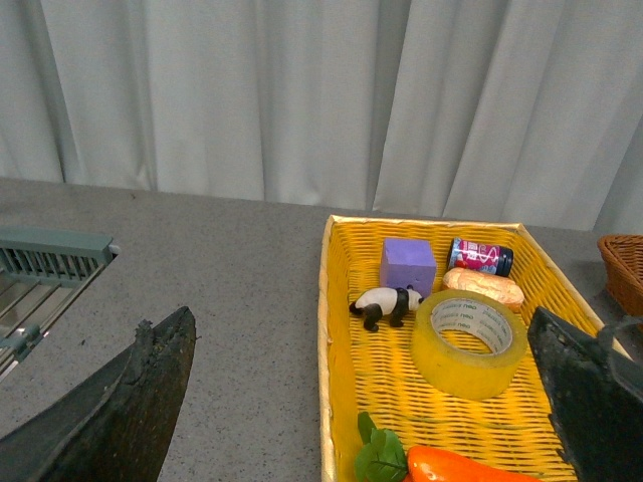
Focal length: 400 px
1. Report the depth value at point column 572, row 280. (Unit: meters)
Point column 572, row 280 sits about 0.581 m away.
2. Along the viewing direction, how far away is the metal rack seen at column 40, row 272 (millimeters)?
Depth: 620 mm.
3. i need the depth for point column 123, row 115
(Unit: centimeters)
Somewhere near 68.0 cm.
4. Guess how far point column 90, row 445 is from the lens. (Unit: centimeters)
It's about 6.1 cm away.
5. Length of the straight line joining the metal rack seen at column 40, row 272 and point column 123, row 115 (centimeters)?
~28.8 cm
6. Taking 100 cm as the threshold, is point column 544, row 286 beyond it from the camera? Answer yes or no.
No
